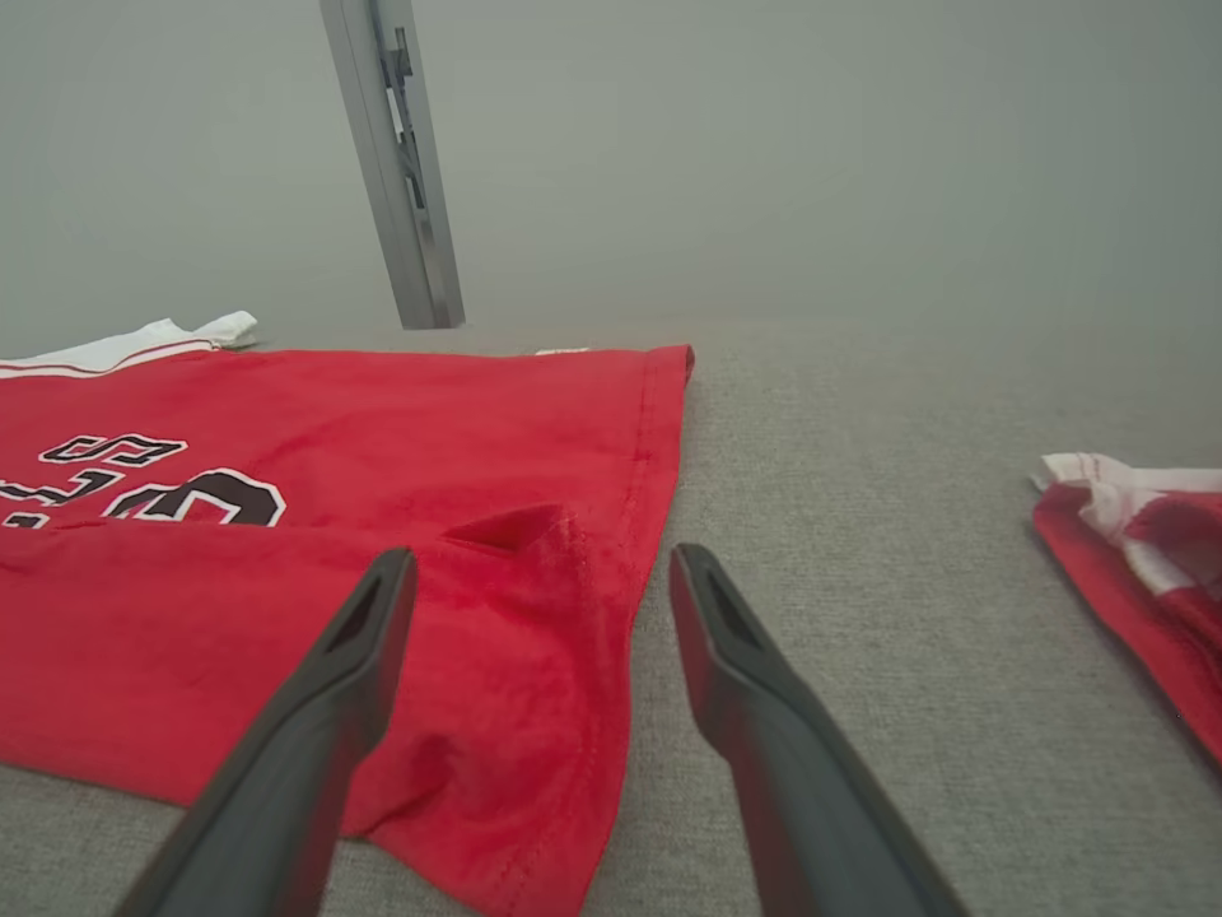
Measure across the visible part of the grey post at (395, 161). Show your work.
True size ≈ 7.6 cm
Edges: (360, 168), (437, 155)
Size in pixels = √((437 - 360)² + (168 - 155)²) = 78 px
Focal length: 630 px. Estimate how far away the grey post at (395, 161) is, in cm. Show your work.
Depth = focal length × true size / size in pixels = 630 × 7.6 / 78 = 61.4 cm
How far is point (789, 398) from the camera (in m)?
0.277
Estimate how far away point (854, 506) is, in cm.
21.6
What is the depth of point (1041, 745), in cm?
14.9
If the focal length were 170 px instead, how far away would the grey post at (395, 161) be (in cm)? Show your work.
Depth = focal length × true size / size in pixels = 170 × 7.6 / 78 = 16.6 cm
